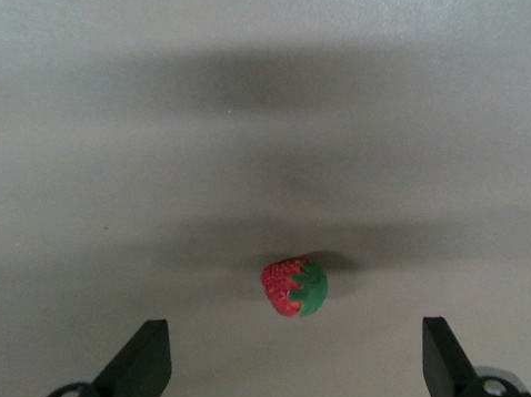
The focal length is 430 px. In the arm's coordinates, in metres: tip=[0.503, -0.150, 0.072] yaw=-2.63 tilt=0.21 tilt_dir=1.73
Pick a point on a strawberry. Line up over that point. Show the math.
Strawberry: pixel (293, 281)
Spot straight below the gripper: (314, 230)
Offset right in the picture ≈ -0.010 m
Offset up in the picture ≈ -0.021 m
Picture right, in the arm's axes = (cos(yaw), sin(yaw)) = (cos(-2.63), sin(-2.63)) = (-0.872, -0.490)
Picture up, in the arm's axes = (-sin(yaw), cos(yaw)) = (0.490, -0.872)
Move = offset right × picture right + offset up × picture up = -0.010 × (-0.872, -0.490) + (-0.021) × (0.490, -0.872) = (-0.002, 0.023) m
Target = tip + move = (0.503, -0.150) + (-0.002, 0.023) = (0.501, -0.127) m
Length of the move = √((-0.002)² + 0.023²) = 0.023 m
Already lined up (within 0.02 m)? 0.023 ≥ 0.02, so no
